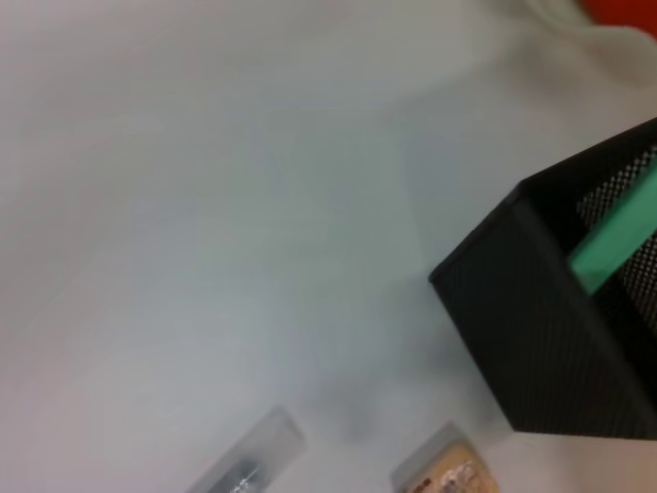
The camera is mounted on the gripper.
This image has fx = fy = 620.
Operator: Which object has the greater depth, point (27,424) or point (532,154)? Answer in JSON.
Robot: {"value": "point (532,154)"}
Operator: please estimate depth for point (54,93)
[inches] Answer in JSON.
Robot: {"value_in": 10.7}
Operator: Give me the direct distance from point (532,154) to point (32,133). [inches] Answer in JSON.
Robot: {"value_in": 8.6}
Operator: Tell which is farther away: point (67,247) or point (538,82). Answer in JSON.
Robot: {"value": "point (538,82)"}
Operator: From the viewpoint of this shot, is point (388,105) under 5 inches away? Answer in JSON.
Robot: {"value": false}
Operator: At what distance from the camera does point (32,133) appear? [inches] Answer in JSON.
Robot: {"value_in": 10.5}
